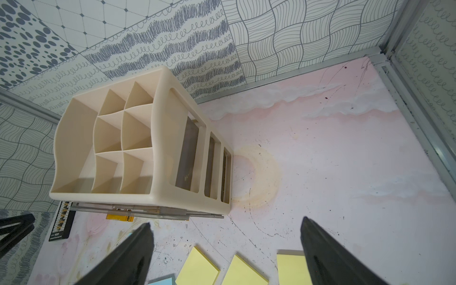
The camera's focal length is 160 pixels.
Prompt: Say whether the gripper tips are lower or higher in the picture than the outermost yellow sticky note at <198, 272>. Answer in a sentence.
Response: In the picture, the gripper tips appear higher than the outermost yellow sticky note at <198, 272>.

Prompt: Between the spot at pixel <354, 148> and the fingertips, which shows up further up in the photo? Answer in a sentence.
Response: In the photo, the spot at pixel <354, 148> appears further up.

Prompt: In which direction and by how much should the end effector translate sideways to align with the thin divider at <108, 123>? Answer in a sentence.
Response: The left/right displacement of the thin divider at <108, 123> relative to the tool tip is 19.3 cm left.

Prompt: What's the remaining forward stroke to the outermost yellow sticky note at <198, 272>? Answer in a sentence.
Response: Looking down the gripper's axis, the fingertips are behind the outermost yellow sticky note at <198, 272> by 12.8 cm.

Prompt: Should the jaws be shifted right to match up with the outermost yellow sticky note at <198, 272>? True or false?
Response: False.

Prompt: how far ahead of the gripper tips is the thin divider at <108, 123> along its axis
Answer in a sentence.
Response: Moving straight along its axis, the tool tip reaches the level of the thin divider at <108, 123> after 18.0 cm.

